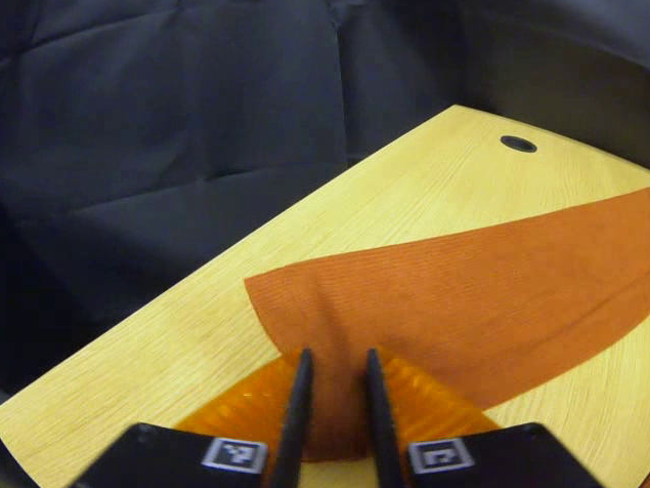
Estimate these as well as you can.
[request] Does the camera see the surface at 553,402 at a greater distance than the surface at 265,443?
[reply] yes
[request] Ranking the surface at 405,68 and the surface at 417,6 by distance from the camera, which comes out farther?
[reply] surface at 405,68
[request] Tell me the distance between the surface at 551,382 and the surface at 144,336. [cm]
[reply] 22.8
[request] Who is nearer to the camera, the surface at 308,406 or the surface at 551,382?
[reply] surface at 308,406
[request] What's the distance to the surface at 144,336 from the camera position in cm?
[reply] 16.6
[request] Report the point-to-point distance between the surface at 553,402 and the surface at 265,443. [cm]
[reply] 14.1
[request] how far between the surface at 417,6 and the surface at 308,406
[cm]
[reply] 59.9
